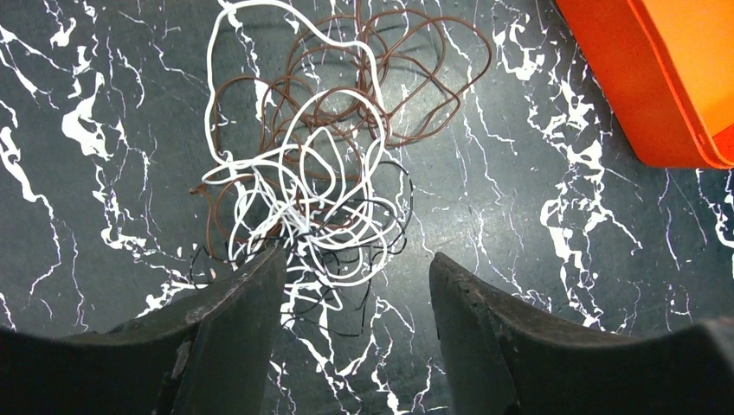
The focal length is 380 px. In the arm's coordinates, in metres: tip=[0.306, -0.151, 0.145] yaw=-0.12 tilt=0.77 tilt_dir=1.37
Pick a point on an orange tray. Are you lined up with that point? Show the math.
Orange tray: pixel (656, 43)
Where the gripper would land, going straight down: (342, 215)
Error right in the picture ≈ 0.185 m
Error up in the picture ≈ 0.108 m
Picture right, in the arm's axes = (cos(yaw), sin(yaw)) = (cos(-0.12), sin(-0.12)) = (0.993, -0.120)
Picture up, in the arm's axes = (-sin(yaw), cos(yaw)) = (0.120, 0.993)
Move = error right × picture right + error up × picture up = 0.185 × (0.993, -0.120) + 0.108 × (0.120, 0.993) = (0.197, 0.085) m
Target = tip + move = (0.306, -0.151) + (0.197, 0.085) = (0.503, -0.066) m
Length of the move = √(0.197² + 0.085²) = 0.215 m
Lined up (within 0.02 m)? 0.215 ≥ 0.02, so no
